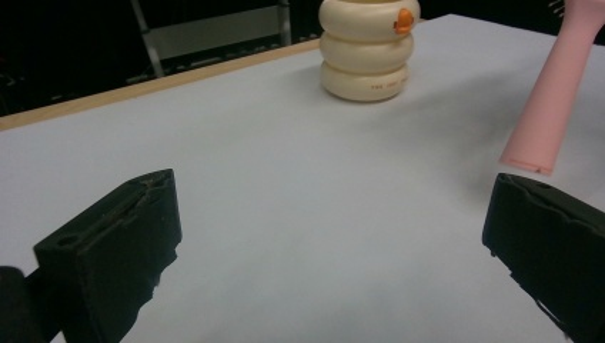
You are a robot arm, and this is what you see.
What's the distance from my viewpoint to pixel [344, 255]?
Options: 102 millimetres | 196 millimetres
196 millimetres
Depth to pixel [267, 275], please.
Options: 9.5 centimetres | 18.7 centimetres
18.7 centimetres
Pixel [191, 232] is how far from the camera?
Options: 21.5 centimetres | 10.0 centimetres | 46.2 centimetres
21.5 centimetres
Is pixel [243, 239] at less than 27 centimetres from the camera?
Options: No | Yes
Yes
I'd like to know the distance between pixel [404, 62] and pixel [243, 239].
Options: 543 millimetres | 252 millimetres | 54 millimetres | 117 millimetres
252 millimetres
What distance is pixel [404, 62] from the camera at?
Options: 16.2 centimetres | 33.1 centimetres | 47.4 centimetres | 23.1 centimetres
33.1 centimetres
